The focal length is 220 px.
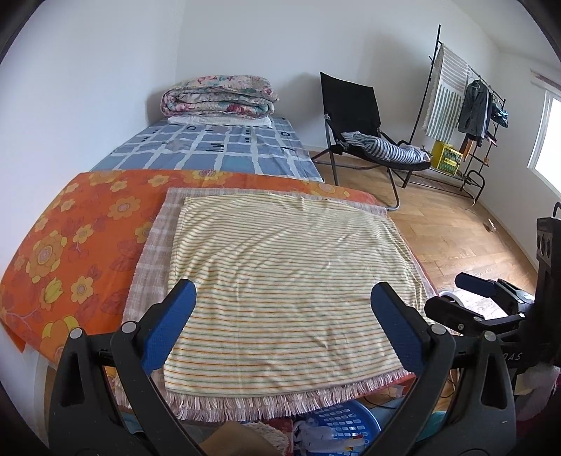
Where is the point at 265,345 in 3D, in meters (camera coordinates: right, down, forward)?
(-0.024, 0.182, 0.280)

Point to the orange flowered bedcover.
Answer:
(70, 245)

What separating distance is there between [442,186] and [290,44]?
7.283 ft

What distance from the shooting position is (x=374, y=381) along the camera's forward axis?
0.824 ft

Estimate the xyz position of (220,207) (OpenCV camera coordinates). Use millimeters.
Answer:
(-146, -34, 499)

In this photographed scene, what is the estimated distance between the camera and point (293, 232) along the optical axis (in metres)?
0.486

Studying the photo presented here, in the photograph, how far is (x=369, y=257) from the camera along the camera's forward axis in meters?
0.469

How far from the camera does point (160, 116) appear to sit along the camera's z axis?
127.6cm

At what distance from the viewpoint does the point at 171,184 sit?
575 mm

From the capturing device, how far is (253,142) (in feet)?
3.385

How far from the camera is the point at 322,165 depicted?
1720mm

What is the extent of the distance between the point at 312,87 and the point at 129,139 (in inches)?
57.61

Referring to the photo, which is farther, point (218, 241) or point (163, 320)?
point (218, 241)

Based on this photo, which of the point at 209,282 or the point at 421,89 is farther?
the point at 421,89

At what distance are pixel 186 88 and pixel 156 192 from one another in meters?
0.890

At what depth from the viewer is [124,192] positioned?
1.686ft

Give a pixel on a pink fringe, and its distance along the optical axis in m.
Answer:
(280, 404), 0.213 m

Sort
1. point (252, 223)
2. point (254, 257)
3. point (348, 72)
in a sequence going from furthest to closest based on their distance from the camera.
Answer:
point (348, 72), point (252, 223), point (254, 257)

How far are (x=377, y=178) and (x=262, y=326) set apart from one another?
70.60 inches
